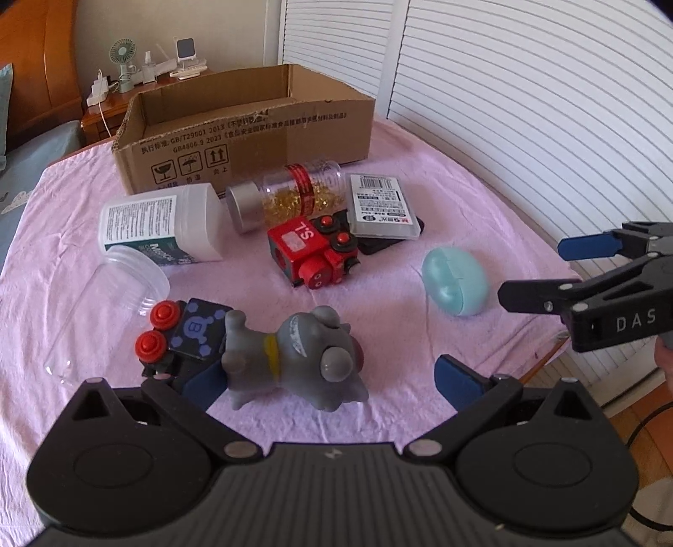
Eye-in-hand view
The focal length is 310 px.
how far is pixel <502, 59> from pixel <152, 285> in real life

Approximately 598 millimeters

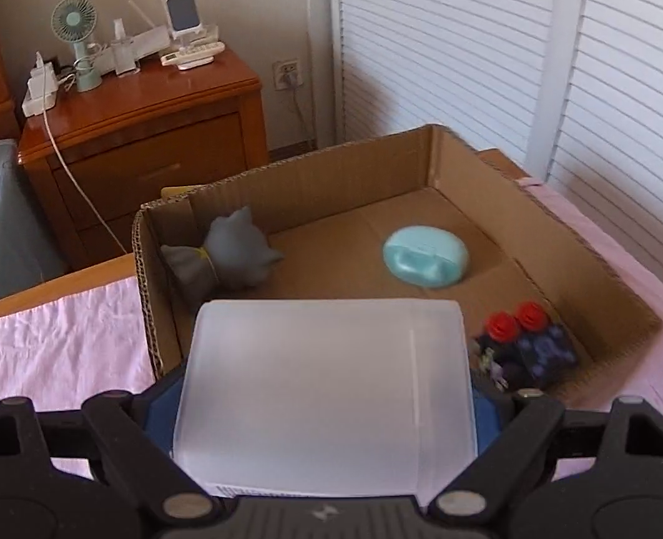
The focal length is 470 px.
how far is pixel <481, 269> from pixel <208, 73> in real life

Approximately 731 millimeters

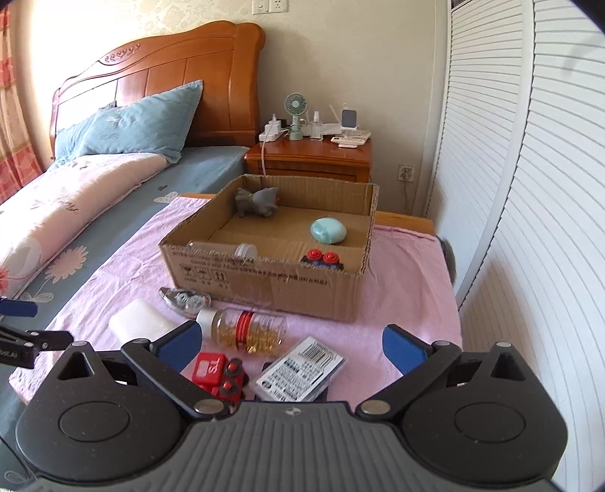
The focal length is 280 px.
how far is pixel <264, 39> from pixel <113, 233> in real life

Approximately 1042 millimeters

